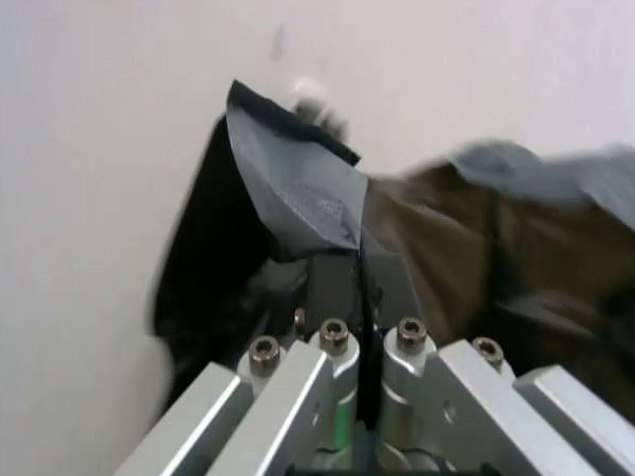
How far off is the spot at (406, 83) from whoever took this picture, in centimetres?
Roughly 53.9 centimetres
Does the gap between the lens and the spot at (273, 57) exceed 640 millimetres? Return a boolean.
False
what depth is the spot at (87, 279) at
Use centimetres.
Roughly 35.4 centimetres
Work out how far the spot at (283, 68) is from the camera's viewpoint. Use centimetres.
Roughly 43.3 centimetres
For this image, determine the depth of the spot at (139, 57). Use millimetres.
Roughly 352 millimetres
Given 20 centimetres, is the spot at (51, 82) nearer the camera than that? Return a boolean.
False
